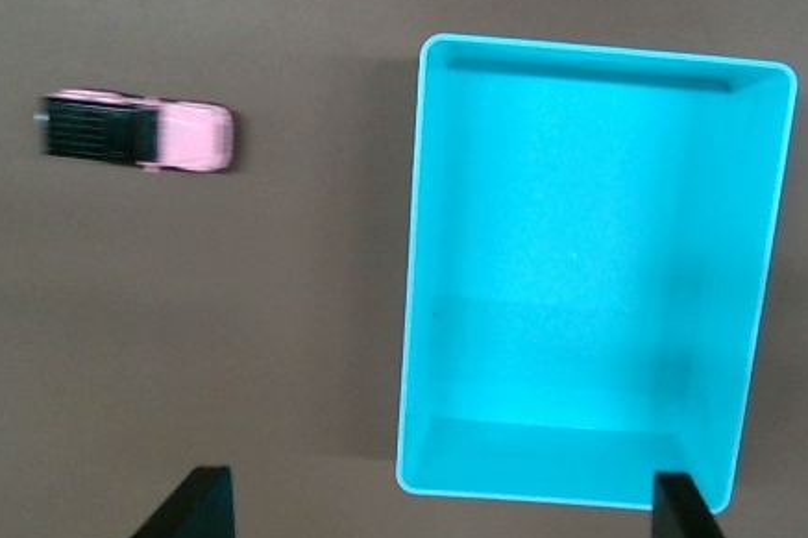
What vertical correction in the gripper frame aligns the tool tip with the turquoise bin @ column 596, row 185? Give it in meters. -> 0.045 meters up.
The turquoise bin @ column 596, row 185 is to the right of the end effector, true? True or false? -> True.
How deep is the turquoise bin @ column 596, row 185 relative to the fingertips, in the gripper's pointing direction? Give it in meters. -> 0.412 meters.
